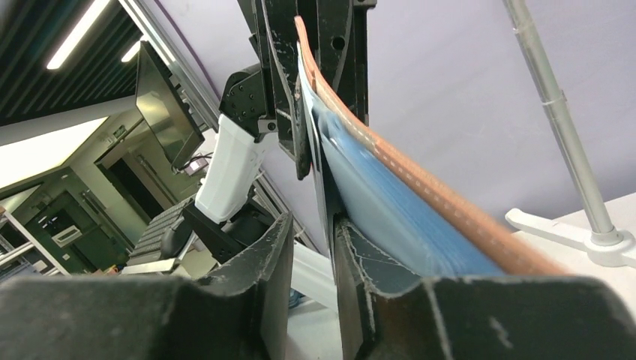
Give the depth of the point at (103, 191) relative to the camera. 497 centimetres
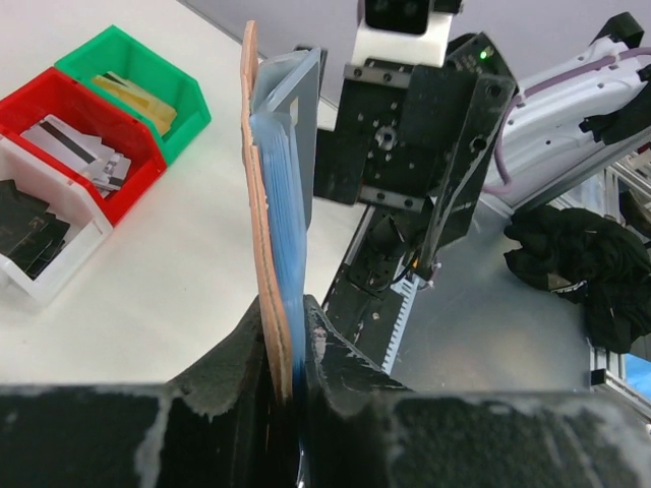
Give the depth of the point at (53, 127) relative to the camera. 54 centimetres
